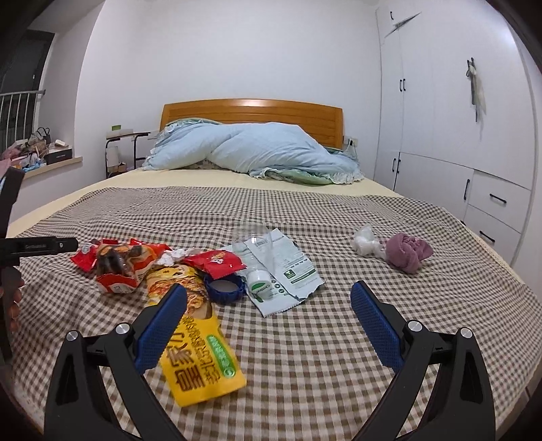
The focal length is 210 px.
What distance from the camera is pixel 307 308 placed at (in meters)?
0.245

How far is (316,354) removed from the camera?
0.177 meters

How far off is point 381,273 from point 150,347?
13.52 inches

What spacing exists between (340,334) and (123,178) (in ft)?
4.287

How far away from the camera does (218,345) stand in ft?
0.493

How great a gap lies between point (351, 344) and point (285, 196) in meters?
0.566

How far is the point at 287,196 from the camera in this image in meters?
0.715

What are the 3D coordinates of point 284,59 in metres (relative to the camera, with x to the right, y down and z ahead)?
(0.142, -1.600, 1.551)

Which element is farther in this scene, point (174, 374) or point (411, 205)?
point (411, 205)

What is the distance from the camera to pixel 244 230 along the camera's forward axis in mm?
440

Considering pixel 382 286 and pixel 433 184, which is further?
pixel 433 184

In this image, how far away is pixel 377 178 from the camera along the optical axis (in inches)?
74.93

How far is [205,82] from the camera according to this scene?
63.75 inches

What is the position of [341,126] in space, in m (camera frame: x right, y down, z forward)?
(0.675, -0.928, 1.736)

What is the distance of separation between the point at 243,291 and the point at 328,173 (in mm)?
896

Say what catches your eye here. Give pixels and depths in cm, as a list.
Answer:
- yellow packet (196, 343): 14.7 cm

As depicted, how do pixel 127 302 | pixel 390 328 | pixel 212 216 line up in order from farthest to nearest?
pixel 212 216
pixel 127 302
pixel 390 328

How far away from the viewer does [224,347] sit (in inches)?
5.92
